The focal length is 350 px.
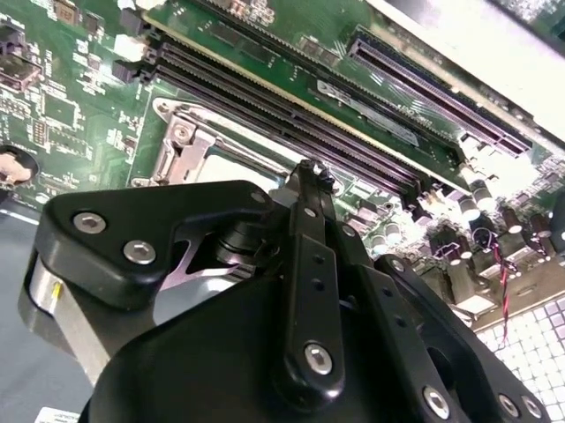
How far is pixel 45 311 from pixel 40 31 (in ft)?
0.41

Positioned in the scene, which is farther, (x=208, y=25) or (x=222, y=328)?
(x=208, y=25)

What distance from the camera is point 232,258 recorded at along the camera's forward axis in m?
0.11

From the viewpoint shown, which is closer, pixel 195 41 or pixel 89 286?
pixel 89 286

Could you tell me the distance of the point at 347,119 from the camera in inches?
4.91

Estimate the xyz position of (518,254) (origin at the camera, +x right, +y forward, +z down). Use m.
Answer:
(0.127, 0.185, 0.024)

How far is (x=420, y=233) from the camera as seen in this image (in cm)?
20.3

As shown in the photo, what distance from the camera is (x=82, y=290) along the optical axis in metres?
0.07

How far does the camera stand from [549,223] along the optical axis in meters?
0.18

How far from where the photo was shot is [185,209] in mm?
91

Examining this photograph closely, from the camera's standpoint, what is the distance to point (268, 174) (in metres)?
0.17

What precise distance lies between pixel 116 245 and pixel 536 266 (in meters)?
0.21

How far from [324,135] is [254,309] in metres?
0.10

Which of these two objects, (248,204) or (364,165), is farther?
(364,165)

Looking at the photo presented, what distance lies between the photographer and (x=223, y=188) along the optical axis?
0.355 feet

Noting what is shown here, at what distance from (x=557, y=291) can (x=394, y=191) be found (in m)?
0.10

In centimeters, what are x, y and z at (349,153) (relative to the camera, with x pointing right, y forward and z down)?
(3.3, 16.8, -2.7)

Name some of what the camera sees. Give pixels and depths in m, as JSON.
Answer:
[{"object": "cpu cover", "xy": [190, 144], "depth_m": 0.168}]
